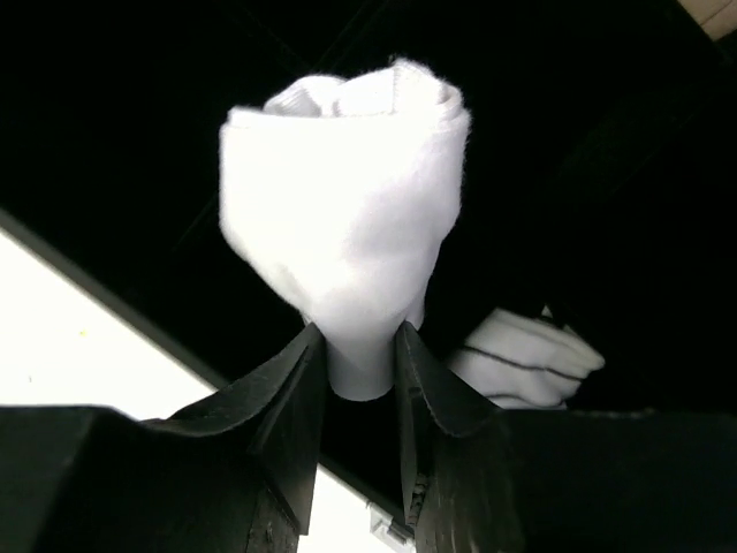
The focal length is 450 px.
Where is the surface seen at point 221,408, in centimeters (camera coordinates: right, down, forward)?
(-2.7, 2.3, 7.7)

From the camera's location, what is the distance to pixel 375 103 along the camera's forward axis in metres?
0.116

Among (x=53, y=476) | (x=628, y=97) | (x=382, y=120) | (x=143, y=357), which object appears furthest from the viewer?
(x=143, y=357)

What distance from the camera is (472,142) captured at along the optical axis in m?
0.173

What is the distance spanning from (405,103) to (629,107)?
91 mm

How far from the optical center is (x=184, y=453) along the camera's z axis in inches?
1.78

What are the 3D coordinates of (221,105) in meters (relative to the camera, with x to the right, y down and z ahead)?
(-0.060, -0.064, 0.172)

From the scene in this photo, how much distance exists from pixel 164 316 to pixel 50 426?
10.0cm

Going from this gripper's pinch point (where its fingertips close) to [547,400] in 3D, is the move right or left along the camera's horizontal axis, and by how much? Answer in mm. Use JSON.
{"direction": "right", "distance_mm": 69}

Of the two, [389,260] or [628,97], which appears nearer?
[389,260]

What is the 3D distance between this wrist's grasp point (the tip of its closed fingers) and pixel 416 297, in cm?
2.8

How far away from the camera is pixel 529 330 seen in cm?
15.8

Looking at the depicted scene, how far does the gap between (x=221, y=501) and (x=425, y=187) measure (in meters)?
0.079

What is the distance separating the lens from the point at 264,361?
0.460 ft

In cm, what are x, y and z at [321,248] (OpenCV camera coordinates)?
(-1.4, -0.6, 11.2)

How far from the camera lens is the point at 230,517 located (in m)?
0.060

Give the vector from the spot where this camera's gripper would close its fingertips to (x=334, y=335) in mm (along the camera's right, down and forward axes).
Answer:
(-7, -1, -23)

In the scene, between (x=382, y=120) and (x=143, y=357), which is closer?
(x=382, y=120)

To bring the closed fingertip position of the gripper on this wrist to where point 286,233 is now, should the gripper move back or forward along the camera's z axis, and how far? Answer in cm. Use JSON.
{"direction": "back", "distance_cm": 3.6}

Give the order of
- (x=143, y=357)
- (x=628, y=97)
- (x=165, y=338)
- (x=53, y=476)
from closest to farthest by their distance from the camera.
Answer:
(x=53, y=476) → (x=165, y=338) → (x=628, y=97) → (x=143, y=357)

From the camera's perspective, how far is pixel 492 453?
3.5 centimetres

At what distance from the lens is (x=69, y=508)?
0.102 feet

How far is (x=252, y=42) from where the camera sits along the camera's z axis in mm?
163

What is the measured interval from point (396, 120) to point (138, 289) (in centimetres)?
8.5

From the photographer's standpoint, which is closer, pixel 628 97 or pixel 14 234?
pixel 14 234

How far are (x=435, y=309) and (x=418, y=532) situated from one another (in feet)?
0.284

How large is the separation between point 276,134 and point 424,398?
0.218 feet
